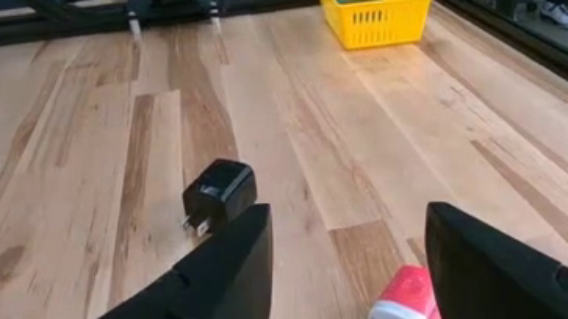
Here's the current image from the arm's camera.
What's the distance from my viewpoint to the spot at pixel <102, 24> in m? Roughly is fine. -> Estimated at 0.73 m.
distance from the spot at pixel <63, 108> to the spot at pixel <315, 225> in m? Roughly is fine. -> It comes to 0.33 m.
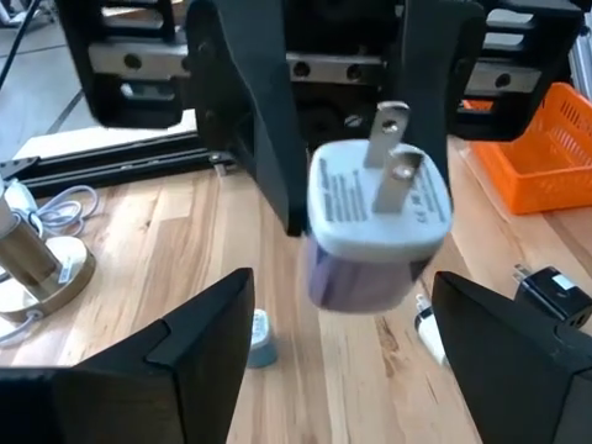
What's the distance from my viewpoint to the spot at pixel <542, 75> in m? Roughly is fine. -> Estimated at 0.17 m.
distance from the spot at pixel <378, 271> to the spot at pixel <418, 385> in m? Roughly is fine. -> It comes to 0.22 m.
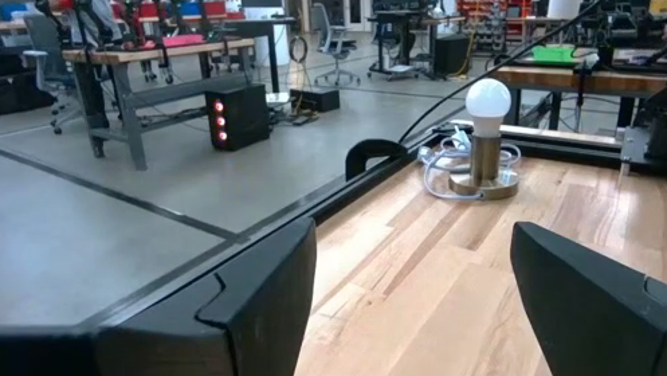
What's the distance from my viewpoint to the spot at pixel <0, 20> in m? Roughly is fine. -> Estimated at 4.45 m.
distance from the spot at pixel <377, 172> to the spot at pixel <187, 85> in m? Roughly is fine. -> It comes to 2.87 m.
